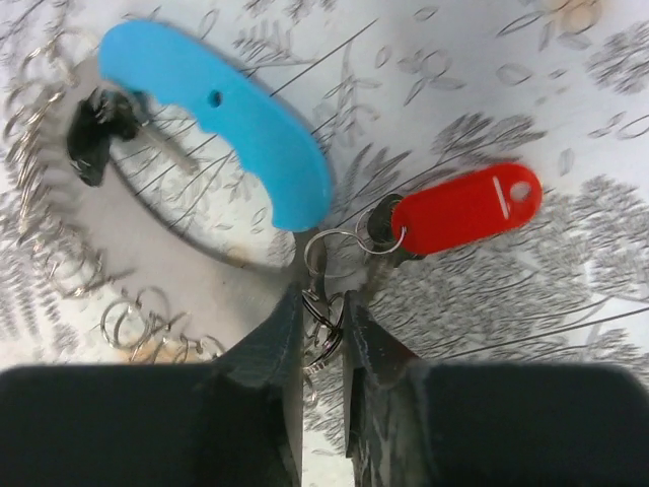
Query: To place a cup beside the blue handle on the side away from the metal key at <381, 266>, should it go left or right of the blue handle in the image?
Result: left
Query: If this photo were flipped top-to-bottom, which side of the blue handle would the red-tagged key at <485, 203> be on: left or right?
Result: right
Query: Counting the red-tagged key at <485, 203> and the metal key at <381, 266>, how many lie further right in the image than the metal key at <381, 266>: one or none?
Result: one
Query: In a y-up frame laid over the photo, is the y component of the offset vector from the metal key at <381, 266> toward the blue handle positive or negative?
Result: positive
